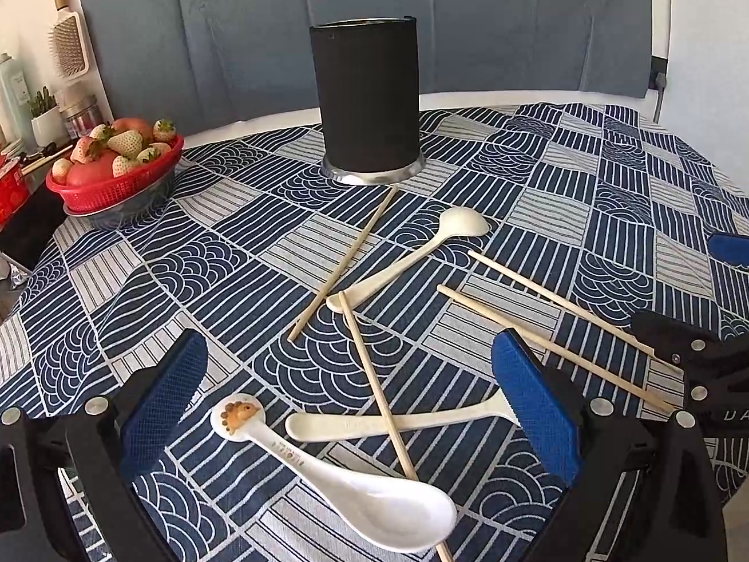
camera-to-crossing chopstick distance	6.0in.
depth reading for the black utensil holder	12.1in.
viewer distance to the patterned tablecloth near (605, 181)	12.7in.
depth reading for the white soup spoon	5.3in.
